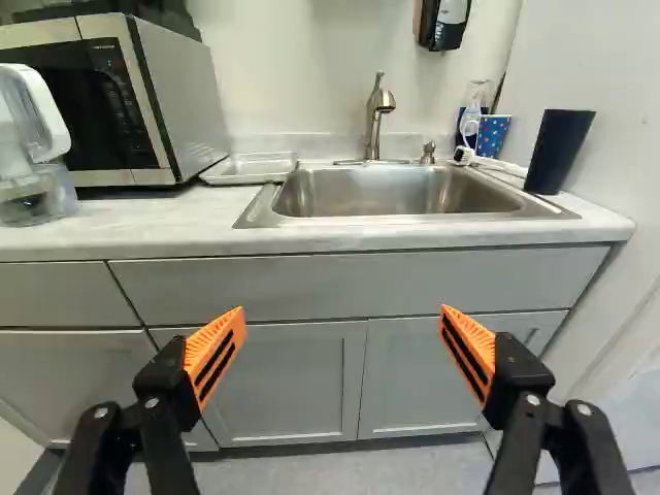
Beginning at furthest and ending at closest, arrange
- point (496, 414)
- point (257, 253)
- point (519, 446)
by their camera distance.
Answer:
point (257, 253), point (496, 414), point (519, 446)

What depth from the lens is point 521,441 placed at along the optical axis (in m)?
0.088

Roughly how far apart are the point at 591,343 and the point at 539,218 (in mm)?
317

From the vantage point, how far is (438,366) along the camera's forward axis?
1.984ft

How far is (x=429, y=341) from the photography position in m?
0.551

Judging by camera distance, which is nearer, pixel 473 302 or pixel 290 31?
pixel 473 302

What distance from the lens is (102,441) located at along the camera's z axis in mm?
89

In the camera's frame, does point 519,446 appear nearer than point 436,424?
Yes

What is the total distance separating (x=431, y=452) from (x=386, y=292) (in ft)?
2.344

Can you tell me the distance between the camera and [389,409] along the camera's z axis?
0.705m

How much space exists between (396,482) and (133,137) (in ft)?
3.718

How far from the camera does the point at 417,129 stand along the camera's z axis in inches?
35.14

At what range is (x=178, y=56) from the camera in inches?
21.02

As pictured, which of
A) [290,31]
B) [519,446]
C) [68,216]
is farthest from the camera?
[290,31]

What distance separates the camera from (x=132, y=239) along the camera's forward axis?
377 millimetres

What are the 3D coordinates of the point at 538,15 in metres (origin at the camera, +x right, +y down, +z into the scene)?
(0.529, -0.642, 0.618)

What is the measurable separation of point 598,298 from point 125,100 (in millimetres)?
1006

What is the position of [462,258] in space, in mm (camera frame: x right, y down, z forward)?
(217, 2, 432)

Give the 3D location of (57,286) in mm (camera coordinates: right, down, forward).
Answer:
(-493, 50, 414)

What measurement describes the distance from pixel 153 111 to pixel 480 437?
1.303 metres

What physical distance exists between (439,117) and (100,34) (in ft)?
2.996

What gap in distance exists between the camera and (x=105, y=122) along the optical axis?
462 millimetres
